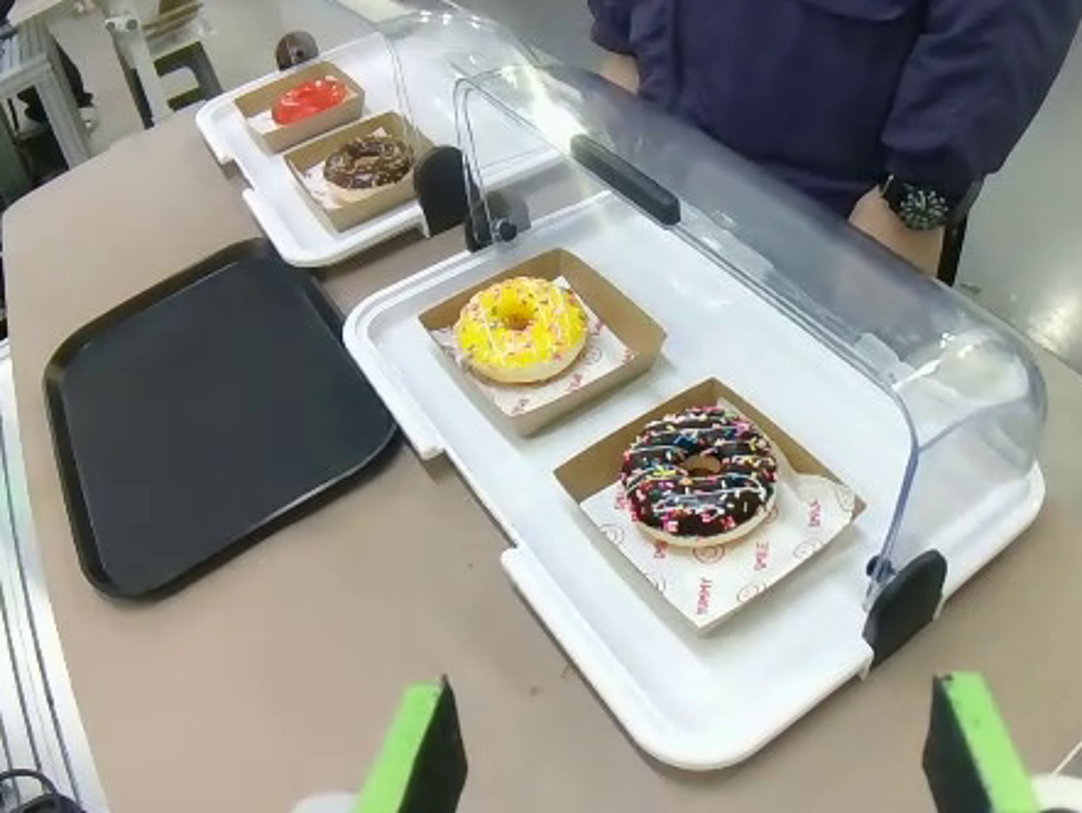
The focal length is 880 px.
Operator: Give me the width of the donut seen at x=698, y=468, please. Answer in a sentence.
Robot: The real-world width of the donut seen at x=698, y=468 is close to 8.9 cm.
